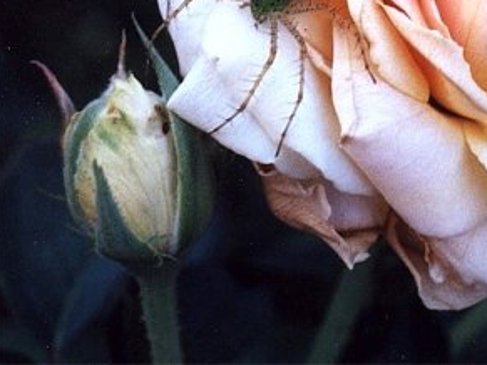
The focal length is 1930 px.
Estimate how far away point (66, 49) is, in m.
0.362
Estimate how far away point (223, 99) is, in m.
0.267
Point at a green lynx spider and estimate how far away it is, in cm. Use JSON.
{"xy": [271, 9], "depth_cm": 27.7}
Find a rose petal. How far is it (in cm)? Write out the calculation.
Location: (409, 151)
Edge pixels: (333, 54), (474, 225)
Span in pixels = sqrt((474 - 333)^2 + (225 - 54)^2) = 222 px
Real span ≈ 3.1 cm
Distance from the camera = focal length * real span / span in pixels = 1930 * 3.1 / 222 = 27.0 cm
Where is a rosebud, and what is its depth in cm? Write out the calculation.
Location: (133, 171)
Edge pixels: (41, 64), (168, 255)
Span in pixels = sqrt((168 - 41)^2 + (255 - 64)^2) = 229 px
Real span ≈ 3.2 cm
Distance from the camera = focal length * real span / span in pixels = 1930 * 3.2 / 229 = 27.0 cm
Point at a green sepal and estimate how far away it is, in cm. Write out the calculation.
Location: (186, 158)
Edge pixels: (136, 19), (201, 231)
Span in pixels = sqrt((201 - 136)^2 + (231 - 19)^2) = 222 px
Real span ≈ 3.2 cm
Distance from the camera = focal length * real span / span in pixels = 1930 * 3.2 / 222 = 27.8 cm
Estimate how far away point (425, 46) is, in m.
0.272
